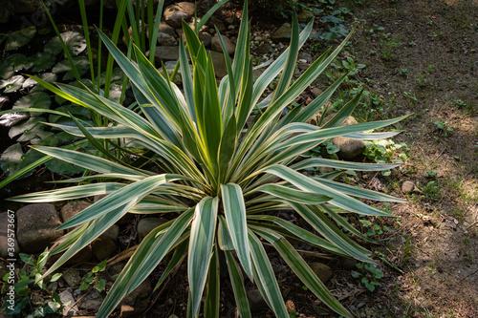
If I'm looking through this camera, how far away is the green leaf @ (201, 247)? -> The green leaf @ (201, 247) sits 93.0 cm from the camera.
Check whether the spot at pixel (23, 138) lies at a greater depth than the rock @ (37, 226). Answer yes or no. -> yes
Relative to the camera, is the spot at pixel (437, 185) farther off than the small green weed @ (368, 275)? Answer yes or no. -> yes
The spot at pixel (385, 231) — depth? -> From the viewpoint of this photo, the spot at pixel (385, 231) is 130.7 cm away.
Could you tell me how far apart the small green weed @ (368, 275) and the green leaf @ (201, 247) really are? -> Measured point to point, the small green weed @ (368, 275) and the green leaf @ (201, 247) are 50.8 cm apart.
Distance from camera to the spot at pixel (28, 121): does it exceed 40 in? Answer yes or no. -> yes
